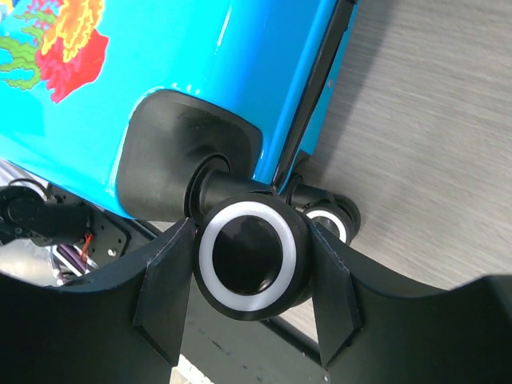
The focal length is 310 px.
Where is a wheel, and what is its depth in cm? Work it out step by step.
Pixel: (251, 262)
Edge pixels: (252, 194), (252, 320)
Size in the image = 320 − 194 = 126 px
Actual size ≈ 5.0 cm
Distance = focal length × actual size ÷ size in the image = 310 × 5.0 ÷ 126 = 12.3 cm
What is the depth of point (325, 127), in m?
0.351
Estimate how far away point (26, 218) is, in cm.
38.4
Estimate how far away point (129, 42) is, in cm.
16.7
